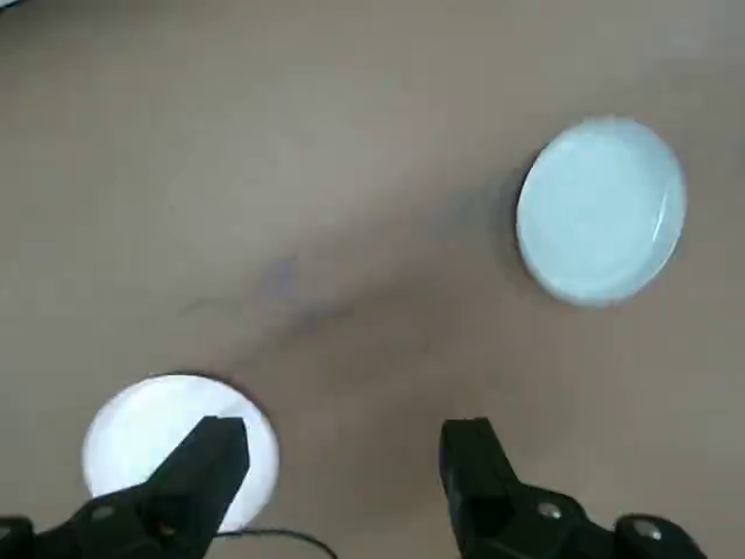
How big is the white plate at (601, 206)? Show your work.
Physical span ~ 19.5 cm
Edge pixels: (558, 297), (643, 126)
Span in the image = sqrt((643 - 558)**2 + (297 - 126)**2) = 191 px
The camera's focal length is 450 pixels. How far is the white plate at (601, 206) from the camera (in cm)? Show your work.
Distance = focal length * physical span / span in the image = 450 * 19.5 / 191 = 45.9 cm
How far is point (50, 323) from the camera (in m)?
0.430
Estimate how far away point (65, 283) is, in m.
0.427
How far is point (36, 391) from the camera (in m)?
0.437
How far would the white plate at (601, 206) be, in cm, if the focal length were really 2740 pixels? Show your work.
Distance = focal length * physical span / span in the image = 2740 * 19.5 / 191 = 279.7 cm
